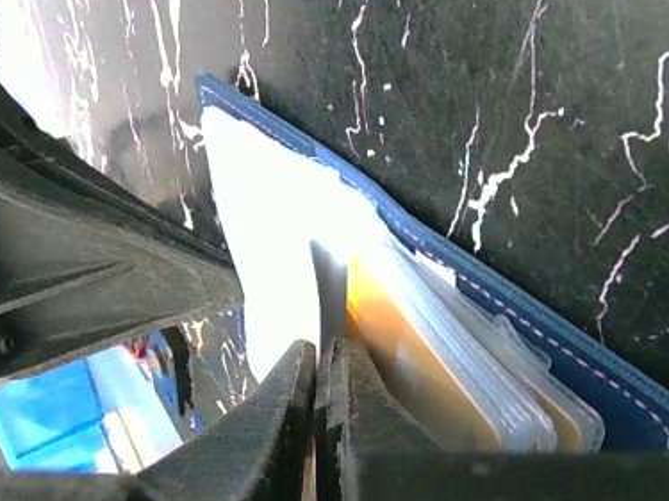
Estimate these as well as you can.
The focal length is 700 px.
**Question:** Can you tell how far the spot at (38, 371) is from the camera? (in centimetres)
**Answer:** Estimated at 21.0 cm.

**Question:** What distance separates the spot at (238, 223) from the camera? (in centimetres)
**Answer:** That's 19.6 cm.

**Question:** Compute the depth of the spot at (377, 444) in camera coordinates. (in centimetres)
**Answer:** Maybe 8.5 cm.

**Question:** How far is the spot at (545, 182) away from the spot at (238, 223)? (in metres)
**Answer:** Estimated: 0.106 m.

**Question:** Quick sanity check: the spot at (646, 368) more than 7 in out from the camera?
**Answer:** no

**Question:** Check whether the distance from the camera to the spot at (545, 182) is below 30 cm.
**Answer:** yes

